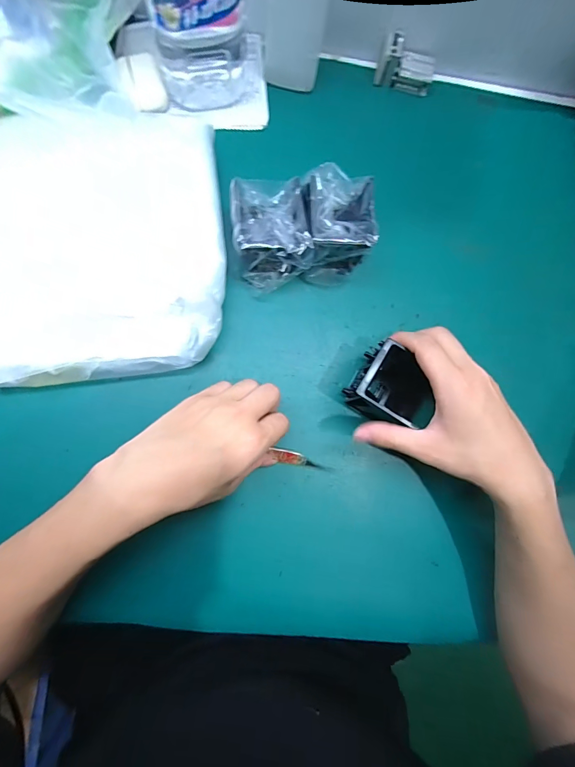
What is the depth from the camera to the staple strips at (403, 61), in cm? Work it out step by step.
Edges: (400, 32), (387, 87)
Actual span parallel to the image plane ≈ 5.9 cm
Span in pixels = √((400 − 387)² + (87 − 32)²) = 57 px
Focal length ≈ 370 px
Depth = focal length × actual span ÷ span in pixels = 370 × 5.9 ÷ 57 = 38.3 cm
